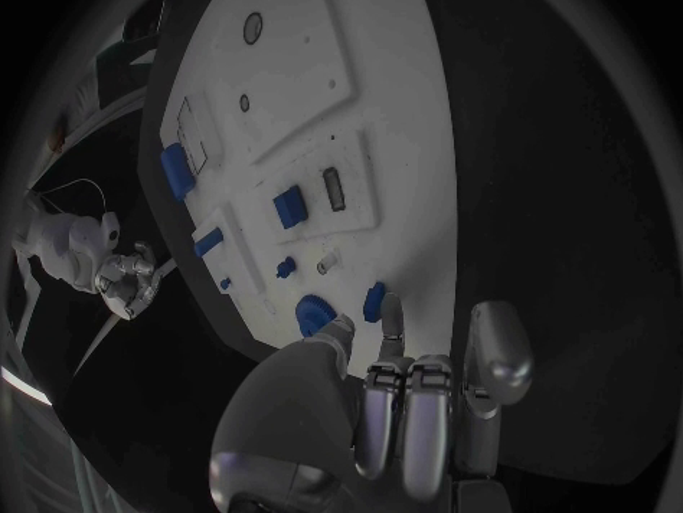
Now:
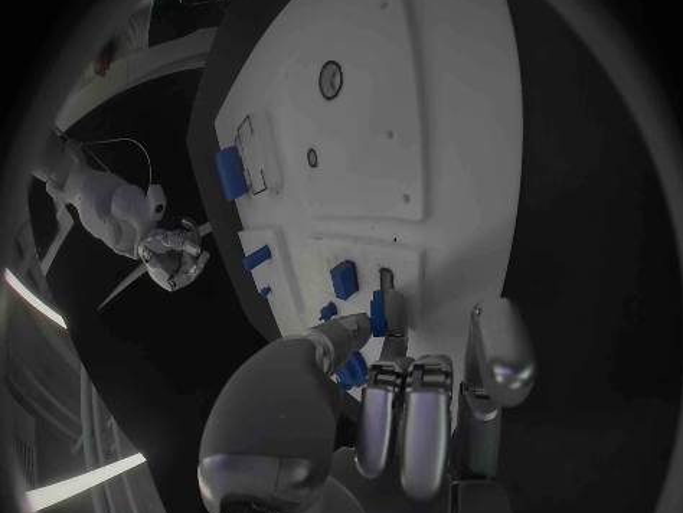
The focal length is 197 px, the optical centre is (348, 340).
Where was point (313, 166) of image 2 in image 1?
[246, 110]
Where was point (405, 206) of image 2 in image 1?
[333, 91]
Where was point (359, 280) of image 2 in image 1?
[306, 202]
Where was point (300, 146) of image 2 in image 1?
[233, 100]
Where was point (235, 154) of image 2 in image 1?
[179, 148]
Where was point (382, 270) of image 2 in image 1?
[325, 173]
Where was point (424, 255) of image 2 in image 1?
[364, 134]
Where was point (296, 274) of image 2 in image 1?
[250, 246]
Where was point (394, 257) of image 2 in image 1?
[333, 150]
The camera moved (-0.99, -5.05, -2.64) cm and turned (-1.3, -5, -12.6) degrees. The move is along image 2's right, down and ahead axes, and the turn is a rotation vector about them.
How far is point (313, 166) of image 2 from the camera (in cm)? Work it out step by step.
In image 1: (246, 110)
Lens distortion: too large to triangulate
Depth by eye ≈ 12.9 cm
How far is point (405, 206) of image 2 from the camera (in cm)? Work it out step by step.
In image 1: (333, 91)
Lens distortion: too large to triangulate
Depth by eye ≈ 10.0 cm
